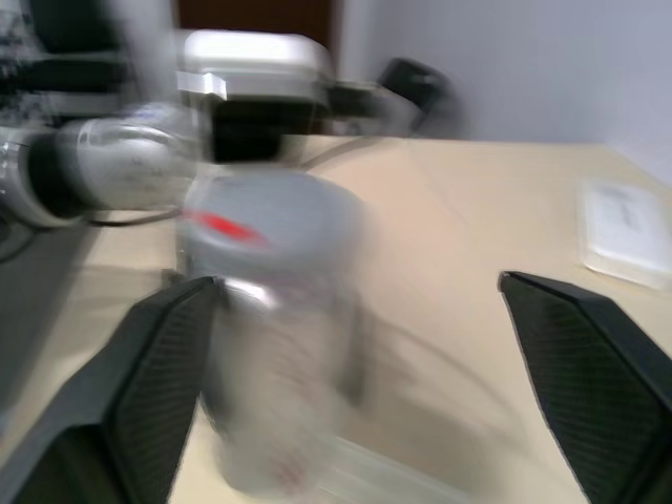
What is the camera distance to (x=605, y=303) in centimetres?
7.3

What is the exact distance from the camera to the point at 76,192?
10.10 inches

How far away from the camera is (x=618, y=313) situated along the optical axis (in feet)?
0.233

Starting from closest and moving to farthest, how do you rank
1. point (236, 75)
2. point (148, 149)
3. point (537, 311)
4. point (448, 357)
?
1. point (537, 311)
2. point (236, 75)
3. point (148, 149)
4. point (448, 357)

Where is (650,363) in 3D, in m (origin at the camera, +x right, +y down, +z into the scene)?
(0.047, 0.017, 0.061)

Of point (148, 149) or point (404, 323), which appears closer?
point (148, 149)

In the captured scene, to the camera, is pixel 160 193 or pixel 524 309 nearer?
pixel 524 309

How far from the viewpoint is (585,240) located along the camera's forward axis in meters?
0.484

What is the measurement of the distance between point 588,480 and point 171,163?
0.234 meters

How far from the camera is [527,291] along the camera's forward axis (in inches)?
3.56

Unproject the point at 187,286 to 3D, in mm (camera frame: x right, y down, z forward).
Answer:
(-31, 7, 88)

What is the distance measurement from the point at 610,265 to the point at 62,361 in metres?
0.518

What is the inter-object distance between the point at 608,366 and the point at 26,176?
30.1cm

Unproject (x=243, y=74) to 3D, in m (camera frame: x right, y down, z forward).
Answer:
(-0.031, -0.062, 0.144)

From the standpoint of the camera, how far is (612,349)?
64 mm

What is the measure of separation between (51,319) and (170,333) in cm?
33.0

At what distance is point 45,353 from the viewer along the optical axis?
0.307m

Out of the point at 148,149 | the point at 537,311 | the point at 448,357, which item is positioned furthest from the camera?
the point at 448,357

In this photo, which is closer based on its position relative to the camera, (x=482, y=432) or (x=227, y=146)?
(x=227, y=146)

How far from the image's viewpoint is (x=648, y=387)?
0.189 ft

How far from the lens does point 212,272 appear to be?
0.108 m

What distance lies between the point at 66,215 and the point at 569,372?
301 mm

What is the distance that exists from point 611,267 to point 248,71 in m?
0.449
